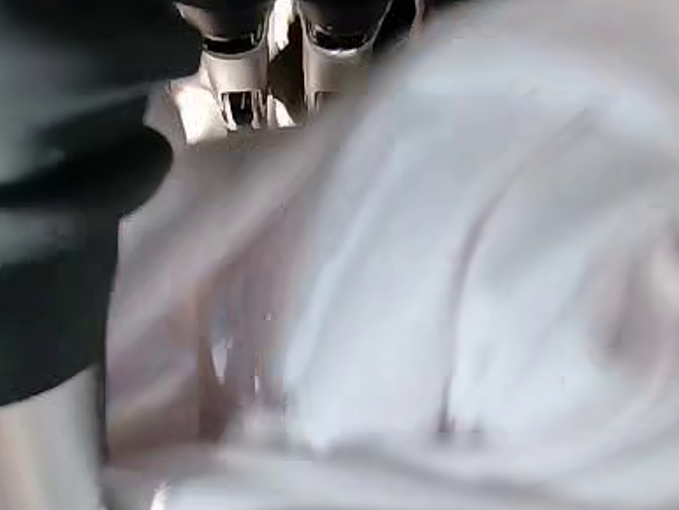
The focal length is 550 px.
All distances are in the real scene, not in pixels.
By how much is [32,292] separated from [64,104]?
1.9 centimetres

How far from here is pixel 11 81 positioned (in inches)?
1.75

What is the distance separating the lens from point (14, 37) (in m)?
0.043

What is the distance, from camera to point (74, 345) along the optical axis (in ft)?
0.196

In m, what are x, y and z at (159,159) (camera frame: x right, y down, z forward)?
(-0.020, -0.010, 0.060)

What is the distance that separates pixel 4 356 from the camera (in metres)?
0.055

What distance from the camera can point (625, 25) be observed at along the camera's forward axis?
9.6 centimetres

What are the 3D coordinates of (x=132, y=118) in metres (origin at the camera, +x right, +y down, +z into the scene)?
(-0.021, -0.014, 0.055)

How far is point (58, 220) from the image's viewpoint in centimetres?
5.2

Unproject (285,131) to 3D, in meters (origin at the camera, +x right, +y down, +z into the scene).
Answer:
(-0.009, -0.021, 0.098)

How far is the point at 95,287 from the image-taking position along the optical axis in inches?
2.34

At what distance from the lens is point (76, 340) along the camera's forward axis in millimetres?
60

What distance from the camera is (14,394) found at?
57 millimetres
